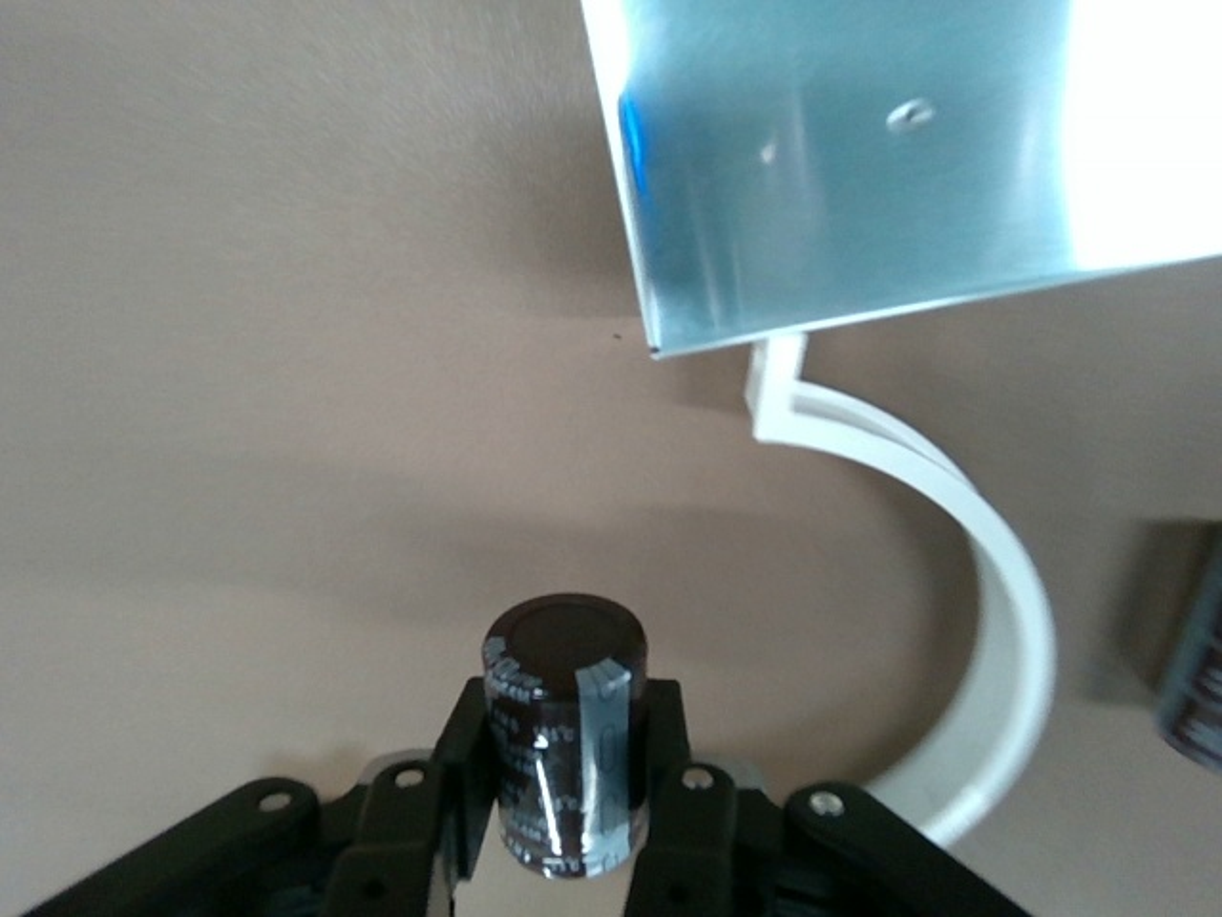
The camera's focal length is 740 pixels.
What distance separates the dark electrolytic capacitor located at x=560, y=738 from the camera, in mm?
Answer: I'd estimate 123mm.
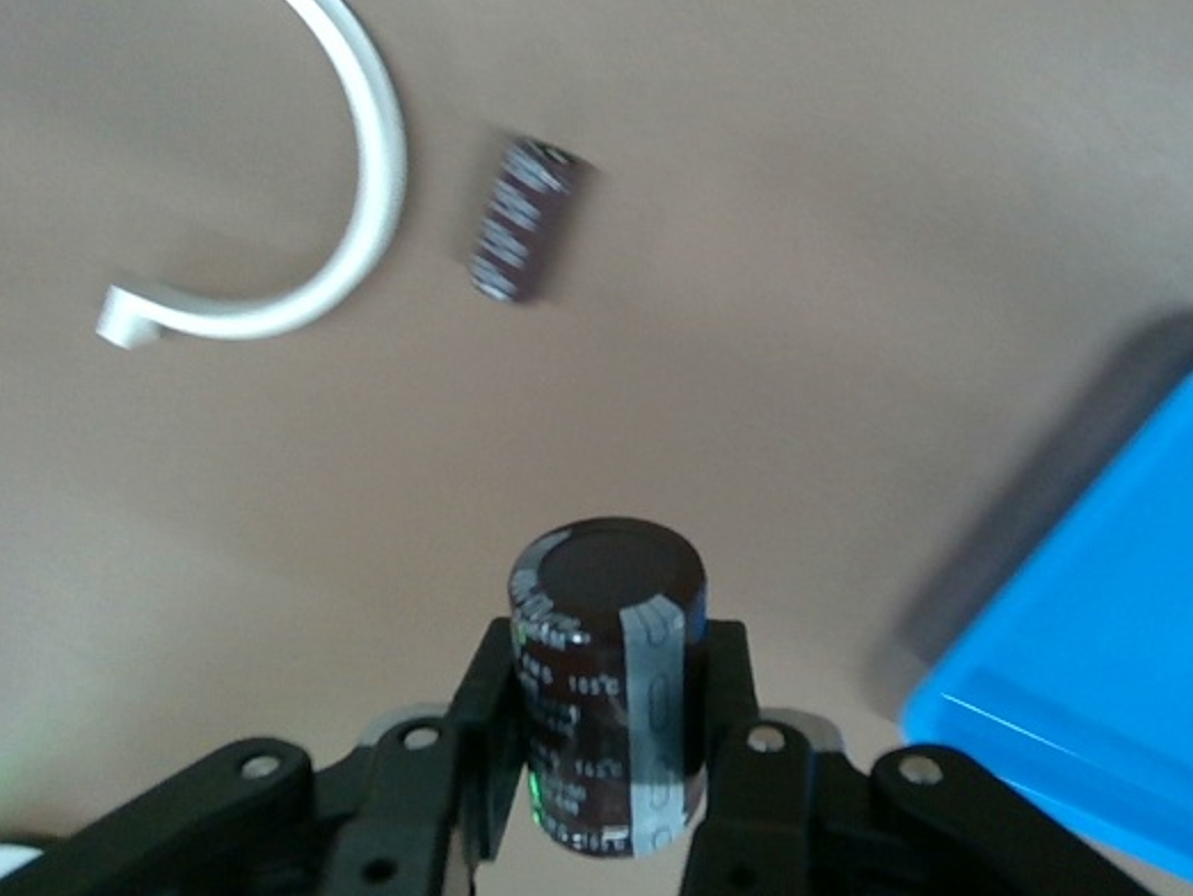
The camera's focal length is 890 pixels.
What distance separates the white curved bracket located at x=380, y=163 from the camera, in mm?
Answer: I'd estimate 343mm.
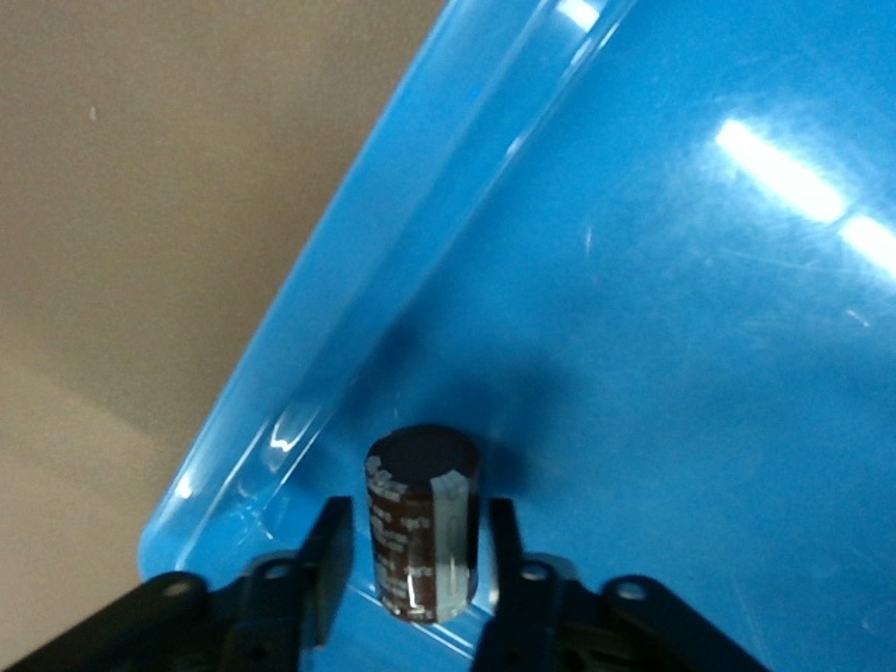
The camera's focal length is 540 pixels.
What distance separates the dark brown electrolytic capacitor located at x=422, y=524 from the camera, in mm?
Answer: I'd estimate 124mm.
